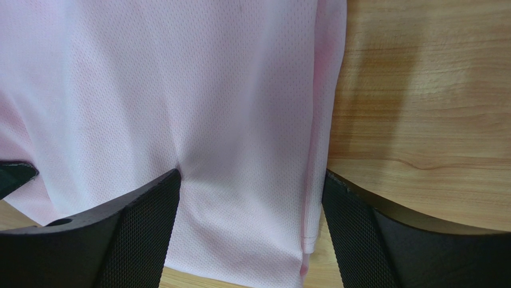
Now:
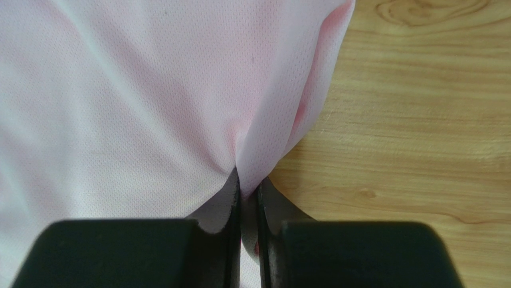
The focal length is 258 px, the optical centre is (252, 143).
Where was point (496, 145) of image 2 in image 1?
[444, 75]
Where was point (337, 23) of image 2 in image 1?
out of view
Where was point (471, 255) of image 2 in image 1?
[430, 204]
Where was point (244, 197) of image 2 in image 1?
moved
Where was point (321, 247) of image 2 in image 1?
on the gripper
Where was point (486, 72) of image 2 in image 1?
out of view
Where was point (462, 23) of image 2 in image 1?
out of view
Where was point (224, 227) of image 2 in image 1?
on the gripper
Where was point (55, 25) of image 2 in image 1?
out of view
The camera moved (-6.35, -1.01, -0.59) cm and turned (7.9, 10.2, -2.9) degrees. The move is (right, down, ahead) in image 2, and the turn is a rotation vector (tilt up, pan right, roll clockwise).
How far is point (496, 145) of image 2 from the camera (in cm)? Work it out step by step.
In image 1: (444, 75)
Lens distortion: small
Corrected for the turn = (444, 75) rotated by (-7.9, -10.2, 2.9) degrees = (379, 124)
Parallax in x = 379 − 496 = -117 px
Pixels from centre = 379 − 252 = 127 px
Depth = (focal length × move right − pixels from centre × move ahead) ÷ parallax = (258 × (-6.35) − 127 × (-0.59)) ÷ (-117) = (-1638.3 − (-74.93)) ÷ (-117) = -1563.37 ÷ (-117) = 13.4 cm
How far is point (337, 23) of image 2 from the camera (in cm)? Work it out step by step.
In image 1: out of view, so can't triangulate
Depth ≈ 11.7 cm
